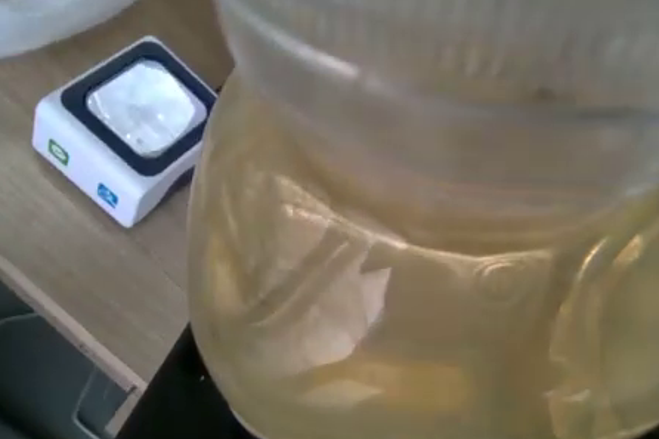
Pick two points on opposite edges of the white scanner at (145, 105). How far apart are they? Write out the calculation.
Actual span ≈ 12.1 cm
Edge pixels: (75, 182), (184, 65)
Apparent span = √((184 − 75)² + (182 − 65)²) = 160 px
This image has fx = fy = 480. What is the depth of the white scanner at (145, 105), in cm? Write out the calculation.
Distance = focal length × actual span / apparent span = 480 × 12.1 / 160 = 36.3 cm
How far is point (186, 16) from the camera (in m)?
0.478
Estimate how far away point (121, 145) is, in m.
0.337
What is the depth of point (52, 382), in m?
0.884
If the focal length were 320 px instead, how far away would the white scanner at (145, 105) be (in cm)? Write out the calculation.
Distance = focal length × actual span / apparent span = 320 × 12.1 / 160 = 24.2 cm
